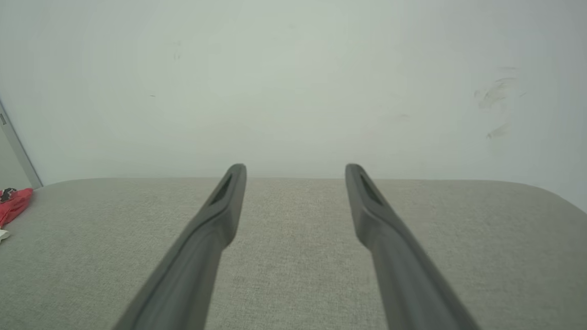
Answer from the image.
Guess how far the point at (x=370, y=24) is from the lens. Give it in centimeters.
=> 52.8 cm
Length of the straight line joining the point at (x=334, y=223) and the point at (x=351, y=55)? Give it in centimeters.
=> 40.1 cm
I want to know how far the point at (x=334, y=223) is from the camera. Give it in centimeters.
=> 34.6 cm
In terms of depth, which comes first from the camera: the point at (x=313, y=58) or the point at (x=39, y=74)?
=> the point at (x=313, y=58)
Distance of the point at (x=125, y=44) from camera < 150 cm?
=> yes
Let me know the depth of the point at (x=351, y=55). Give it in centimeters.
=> 56.1 cm
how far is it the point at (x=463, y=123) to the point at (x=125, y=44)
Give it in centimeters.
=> 87.6 cm
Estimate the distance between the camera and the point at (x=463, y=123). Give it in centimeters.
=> 57.7 cm
